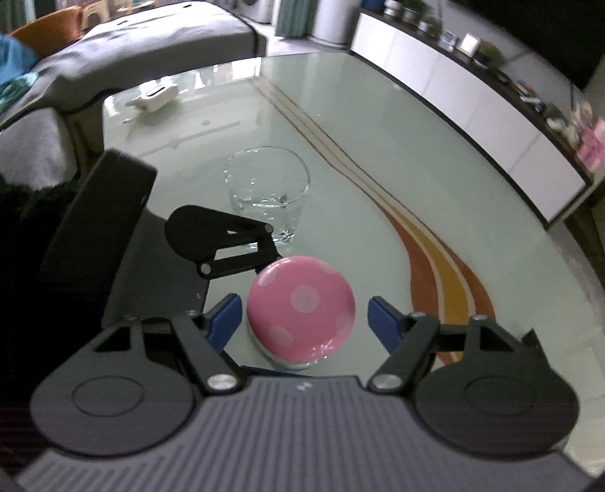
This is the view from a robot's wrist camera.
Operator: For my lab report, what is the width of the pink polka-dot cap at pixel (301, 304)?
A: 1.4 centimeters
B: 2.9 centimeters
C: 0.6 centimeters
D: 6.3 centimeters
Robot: D
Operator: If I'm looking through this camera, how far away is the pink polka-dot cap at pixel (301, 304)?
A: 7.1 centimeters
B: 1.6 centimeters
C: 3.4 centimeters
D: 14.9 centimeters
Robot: D
